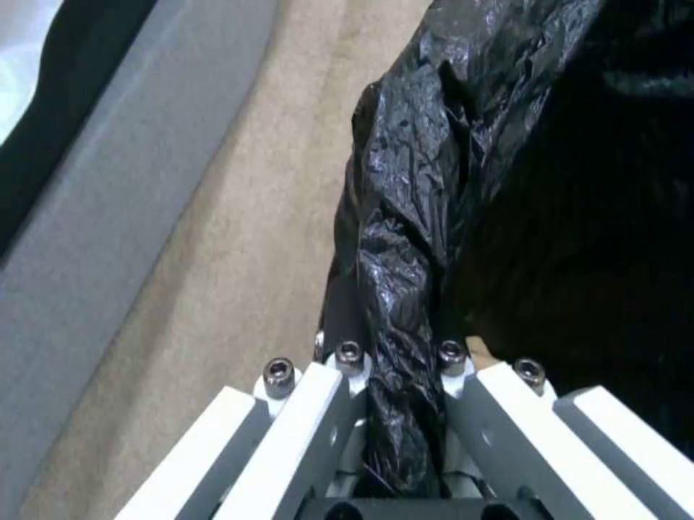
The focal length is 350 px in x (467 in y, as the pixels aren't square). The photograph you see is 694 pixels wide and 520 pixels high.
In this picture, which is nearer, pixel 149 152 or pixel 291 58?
pixel 149 152

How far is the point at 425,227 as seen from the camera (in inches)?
4.29

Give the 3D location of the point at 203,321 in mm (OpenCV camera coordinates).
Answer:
(-194, 57, 473)

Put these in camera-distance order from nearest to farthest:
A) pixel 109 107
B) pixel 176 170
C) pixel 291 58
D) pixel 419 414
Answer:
1. pixel 419 414
2. pixel 109 107
3. pixel 176 170
4. pixel 291 58

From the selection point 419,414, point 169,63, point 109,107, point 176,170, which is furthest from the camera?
point 176,170

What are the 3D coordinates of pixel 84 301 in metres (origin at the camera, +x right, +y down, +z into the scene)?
(-0.299, 0.032, 0.397)

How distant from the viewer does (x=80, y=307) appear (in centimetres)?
39.5

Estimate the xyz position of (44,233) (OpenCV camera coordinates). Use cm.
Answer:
(-28.1, -2.1, 32.4)

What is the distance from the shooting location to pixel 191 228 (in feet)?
1.72

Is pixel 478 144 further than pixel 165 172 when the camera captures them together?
No

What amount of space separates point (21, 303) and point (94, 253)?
7.8 centimetres

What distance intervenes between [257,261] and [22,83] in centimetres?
29.9

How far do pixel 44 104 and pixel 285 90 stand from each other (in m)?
0.39

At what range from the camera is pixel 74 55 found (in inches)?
11.37

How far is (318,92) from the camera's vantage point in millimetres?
613

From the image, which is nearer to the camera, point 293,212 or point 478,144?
point 478,144

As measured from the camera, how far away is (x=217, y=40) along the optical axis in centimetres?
49.1

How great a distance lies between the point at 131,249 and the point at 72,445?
0.613ft

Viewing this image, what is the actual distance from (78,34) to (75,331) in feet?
0.80

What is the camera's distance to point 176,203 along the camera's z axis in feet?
1.66

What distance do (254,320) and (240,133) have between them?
25.3 cm

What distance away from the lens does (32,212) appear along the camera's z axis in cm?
30.9

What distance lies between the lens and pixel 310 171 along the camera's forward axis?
55.3 centimetres
